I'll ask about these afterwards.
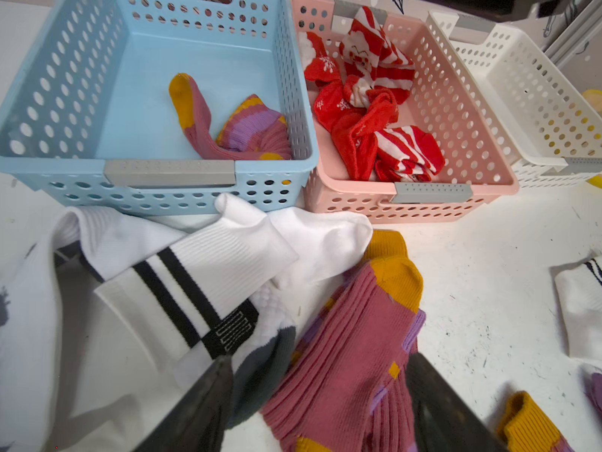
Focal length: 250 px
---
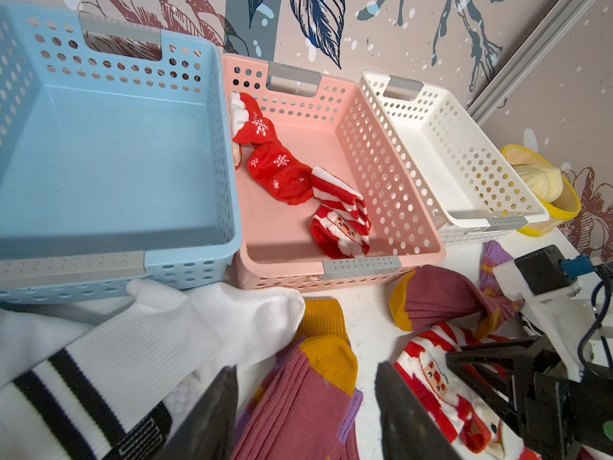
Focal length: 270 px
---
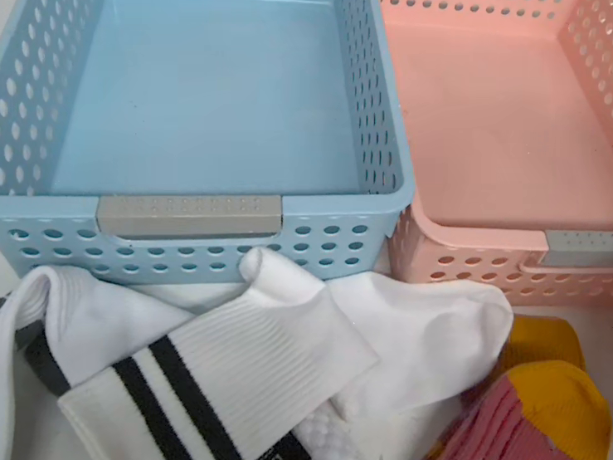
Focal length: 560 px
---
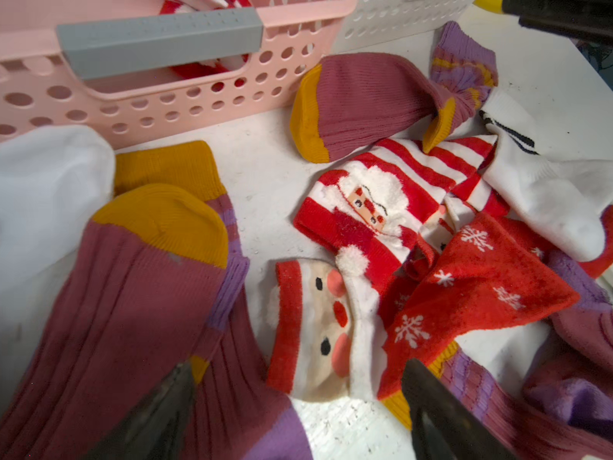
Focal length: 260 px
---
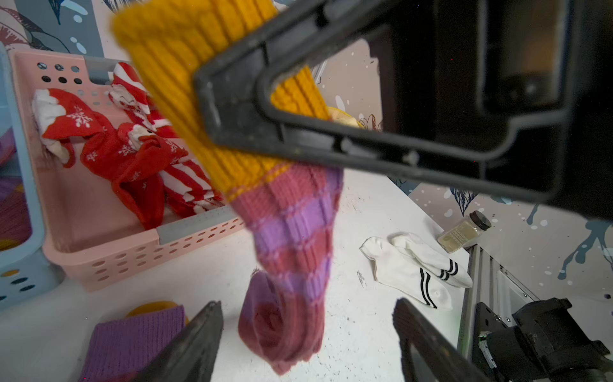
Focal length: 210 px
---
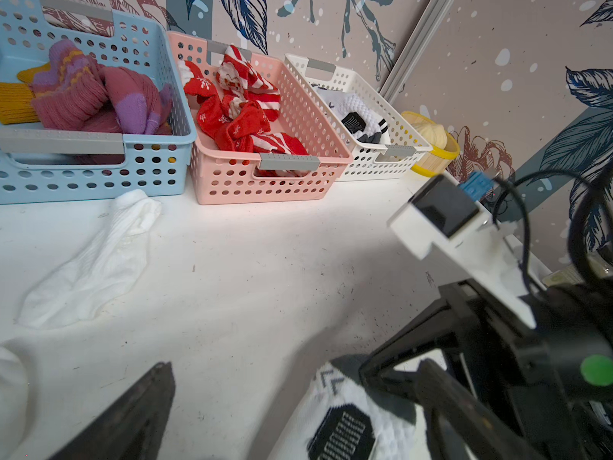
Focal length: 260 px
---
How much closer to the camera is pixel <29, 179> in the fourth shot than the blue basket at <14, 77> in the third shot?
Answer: 169 mm
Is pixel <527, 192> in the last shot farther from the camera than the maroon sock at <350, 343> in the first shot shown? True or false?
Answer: true
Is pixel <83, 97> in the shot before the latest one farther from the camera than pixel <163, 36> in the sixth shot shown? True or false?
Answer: false
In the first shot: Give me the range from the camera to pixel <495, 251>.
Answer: 302 mm
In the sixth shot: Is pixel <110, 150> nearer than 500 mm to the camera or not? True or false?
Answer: true
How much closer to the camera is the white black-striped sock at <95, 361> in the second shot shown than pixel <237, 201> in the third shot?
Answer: 66 mm
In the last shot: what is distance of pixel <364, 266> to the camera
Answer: 362 mm
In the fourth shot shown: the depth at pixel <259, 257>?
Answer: 172 mm
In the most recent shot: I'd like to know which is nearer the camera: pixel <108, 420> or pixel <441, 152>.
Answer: pixel <108, 420>
